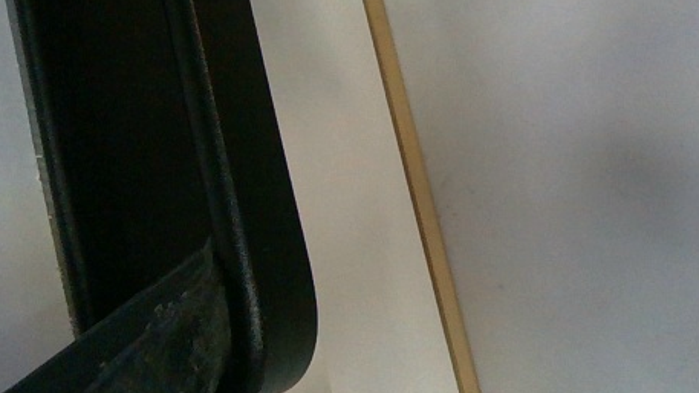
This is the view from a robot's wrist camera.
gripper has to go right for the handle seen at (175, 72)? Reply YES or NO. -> NO
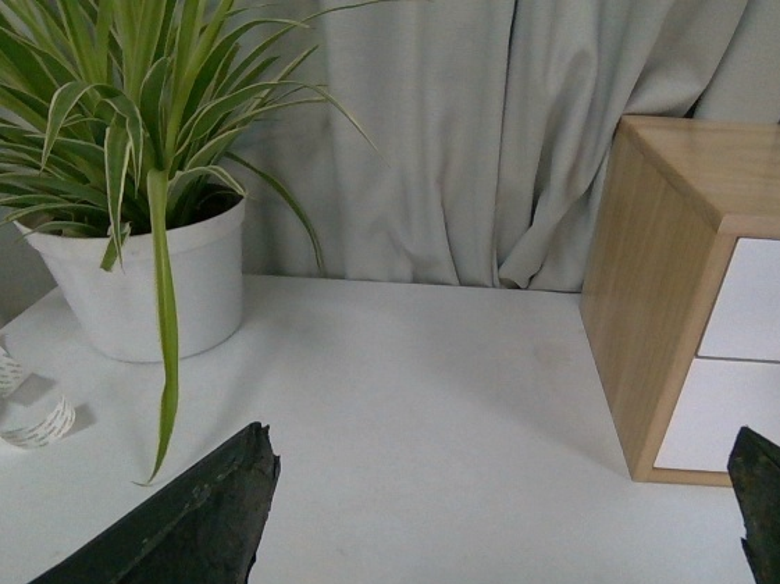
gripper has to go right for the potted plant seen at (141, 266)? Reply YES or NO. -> NO
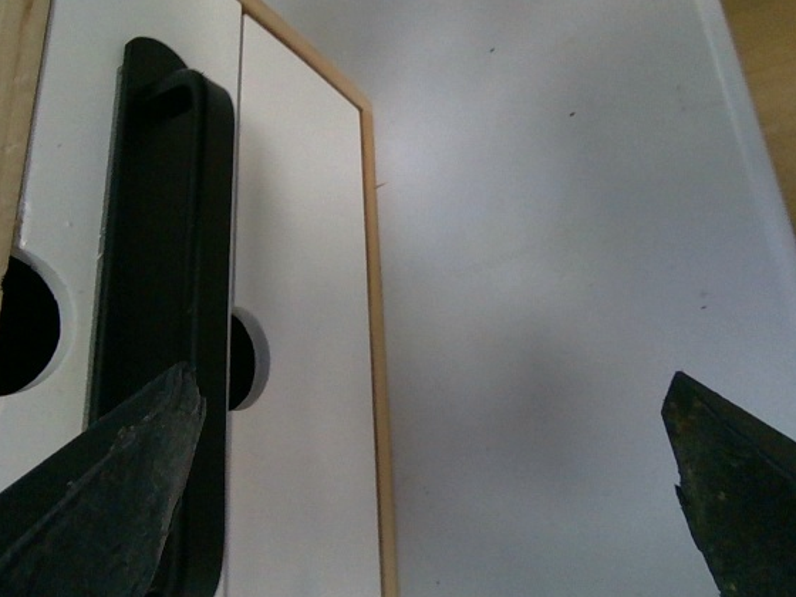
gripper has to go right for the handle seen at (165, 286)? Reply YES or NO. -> NO
